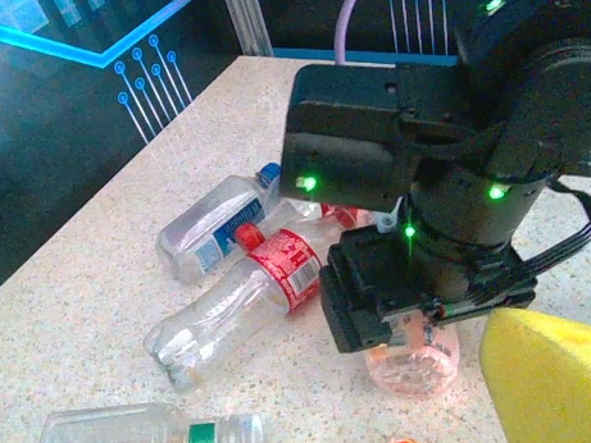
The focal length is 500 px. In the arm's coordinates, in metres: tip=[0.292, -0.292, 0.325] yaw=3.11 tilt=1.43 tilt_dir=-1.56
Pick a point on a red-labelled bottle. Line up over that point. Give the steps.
Red-labelled bottle: pixel (240, 301)
Where the gripper would land: below the picture
Offset right in the picture ≈ -0.075 m
Offset up in the picture ≈ 0.217 m
Picture right, in the arm's axes = (cos(yaw), sin(yaw)) = (cos(3.11), sin(3.11)) = (-1.000, 0.032)
Picture up, in the arm's axes = (-sin(yaw), cos(yaw)) = (-0.032, -1.000)
Move = offset right × picture right + offset up × picture up = -0.075 × (-1.000, 0.032) + 0.217 × (-0.032, -1.000) = (0.068, -0.219) m
Goal = tip + move = (0.292, -0.292) + (0.068, -0.219) = (0.360, -0.511) m
Distance to move = √(0.068² + (-0.219)²) = 0.229 m
Lined up before the move (within 0.02 m)? 0.229 ≥ 0.02, so no
